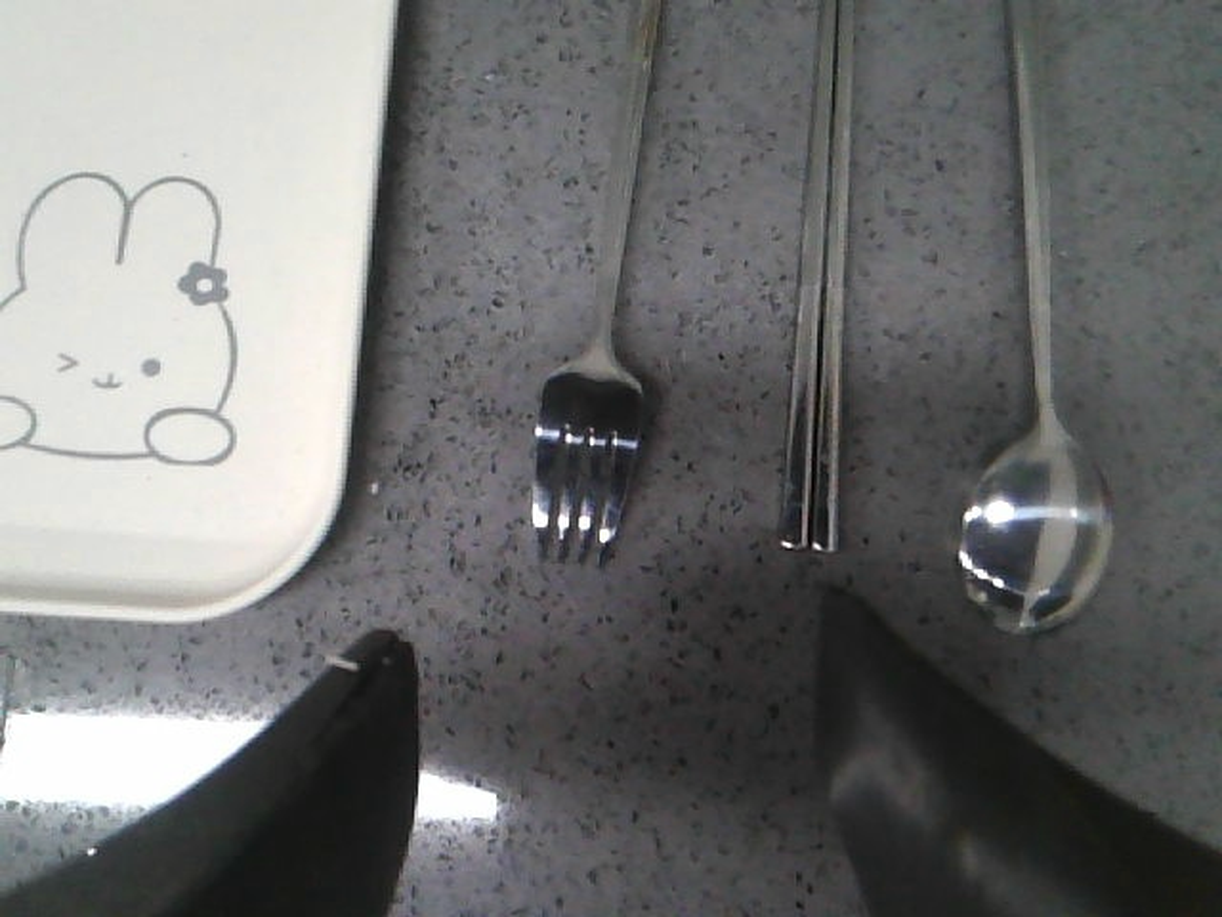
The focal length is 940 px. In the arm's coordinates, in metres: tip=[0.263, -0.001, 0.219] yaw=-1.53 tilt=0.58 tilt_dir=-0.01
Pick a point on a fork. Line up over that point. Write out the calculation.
Fork: pixel (592, 402)
Spot straight below the gripper: (614, 670)
Error right in the picture ≈ -0.005 m
Error up in the picture ≈ 0.061 m
Picture right, in the arm's axes = (cos(yaw), sin(yaw)) = (cos(-1.53), sin(-1.53)) = (0.041, -0.999)
Picture up, in the arm's axes = (-sin(yaw), cos(yaw)) = (0.999, 0.041)
Move = error right × picture right + error up × picture up = -0.005 × (0.041, -0.999) + 0.061 × (0.999, 0.041) = (0.061, 0.007) m
New position = tip + move = (0.263, -0.001) + (0.061, 0.007) = (0.324, 0.006) m
Distance to move = √(0.061² + 0.007²) = 0.061 m
Lined up already (within 0.02 m)? 0.061 ≥ 0.02, so no
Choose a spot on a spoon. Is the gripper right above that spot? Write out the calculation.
Spoon: pixel (1037, 520)
Spot straight below the gripper: (614, 670)
Error right in the picture ≈ 0.103 m
Error up in the picture ≈ 0.034 m
Picture right, in the arm's axes = (cos(yaw), sin(yaw)) = (cos(-1.53), sin(-1.53)) = (0.041, -0.999)
Picture up, in the arm's axes = (-sin(yaw), cos(yaw)) = (0.999, 0.041)
Move = error right × picture right + error up × picture up = 0.103 × (0.041, -0.999) + 0.034 × (0.999, 0.041) = (0.038, -0.102) m
New position = tip + move = (0.263, -0.001) + (0.038, -0.102) = (0.301, -0.103) m
Distance to move = √(0.038² + (-0.102)²) = 0.109 m
Lined up (within 0.02 m)? 0.109 ≥ 0.02, so no
